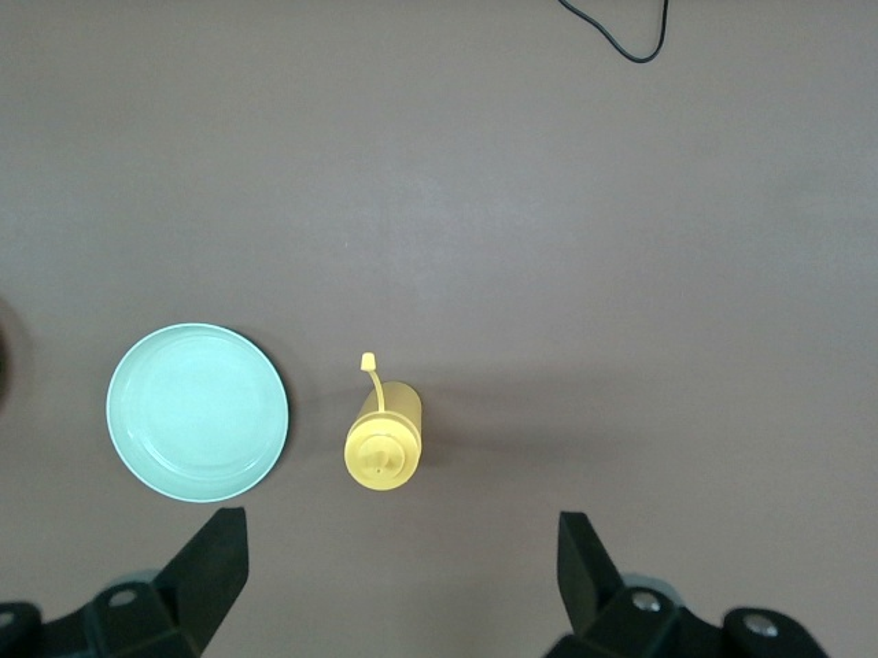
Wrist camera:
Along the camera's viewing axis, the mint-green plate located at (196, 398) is 23.1 in out.
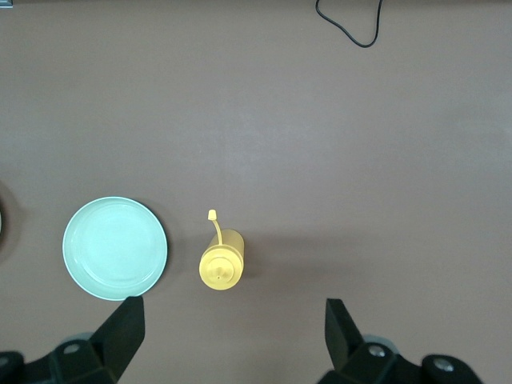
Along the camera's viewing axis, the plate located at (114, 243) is 23.4 in out.
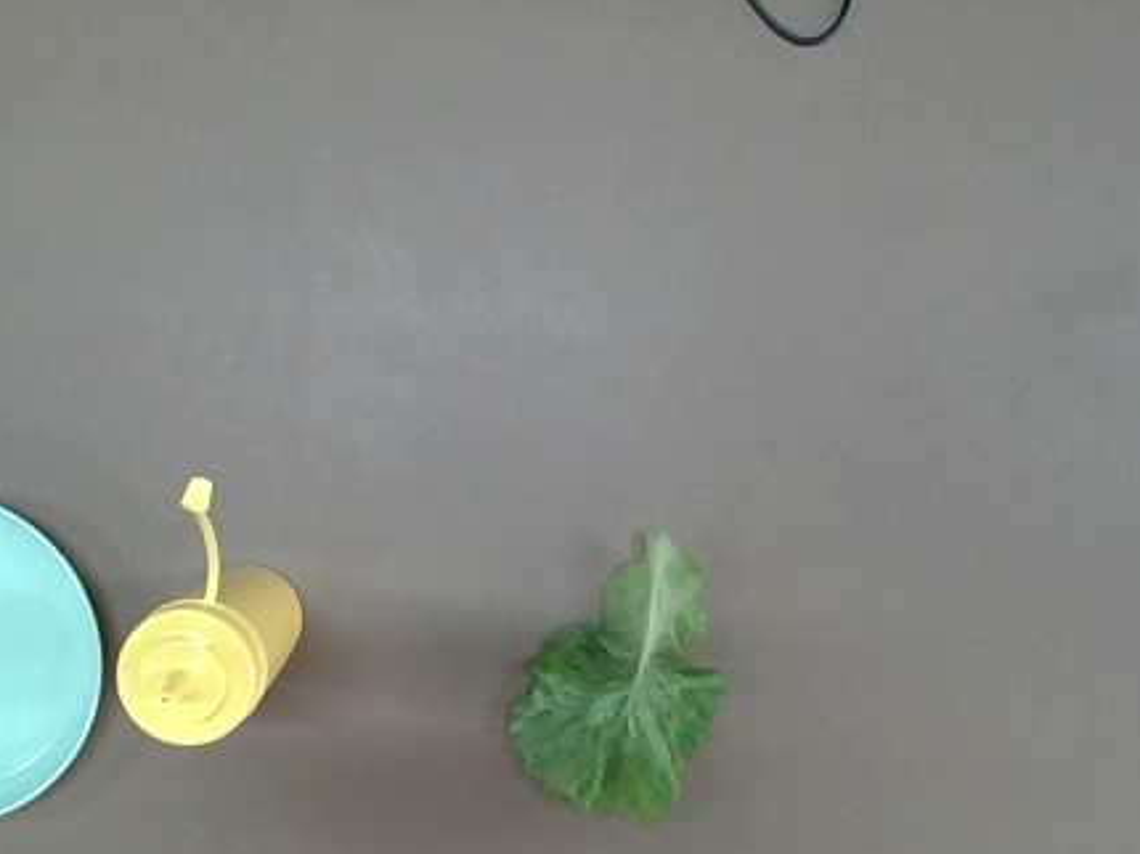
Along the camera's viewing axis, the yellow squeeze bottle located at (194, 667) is 17.3 in out.
